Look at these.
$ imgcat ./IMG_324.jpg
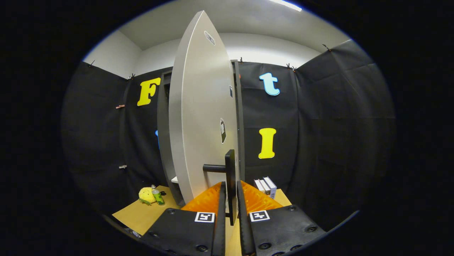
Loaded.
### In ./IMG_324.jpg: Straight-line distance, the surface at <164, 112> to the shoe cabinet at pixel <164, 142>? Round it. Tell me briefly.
Around 16 cm.

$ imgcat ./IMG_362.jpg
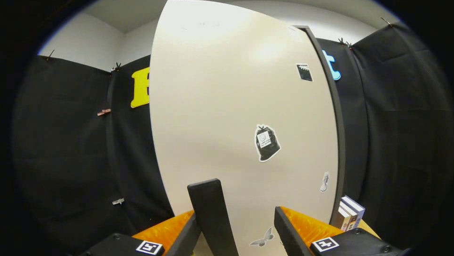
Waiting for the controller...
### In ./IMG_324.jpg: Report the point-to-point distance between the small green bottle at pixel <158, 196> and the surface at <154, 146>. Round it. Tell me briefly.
Roughly 48 cm in a straight line.

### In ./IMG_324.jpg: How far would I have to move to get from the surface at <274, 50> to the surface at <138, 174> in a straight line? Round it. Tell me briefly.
Somewhere around 207 cm.

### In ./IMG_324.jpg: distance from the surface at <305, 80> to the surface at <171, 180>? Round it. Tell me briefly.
About 130 cm.

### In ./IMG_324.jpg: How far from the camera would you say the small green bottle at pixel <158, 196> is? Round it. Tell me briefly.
Its depth is about 55 cm.

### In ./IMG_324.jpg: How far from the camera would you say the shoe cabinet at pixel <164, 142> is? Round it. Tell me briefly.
Maybe 47 cm.

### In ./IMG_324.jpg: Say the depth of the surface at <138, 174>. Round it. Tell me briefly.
79 cm or so.

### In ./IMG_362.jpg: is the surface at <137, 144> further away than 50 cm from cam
Yep.

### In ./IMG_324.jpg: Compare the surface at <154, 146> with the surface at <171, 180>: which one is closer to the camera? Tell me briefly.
The closer one is the surface at <171, 180>.

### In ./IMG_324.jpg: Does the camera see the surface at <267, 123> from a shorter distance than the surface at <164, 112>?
Nope.

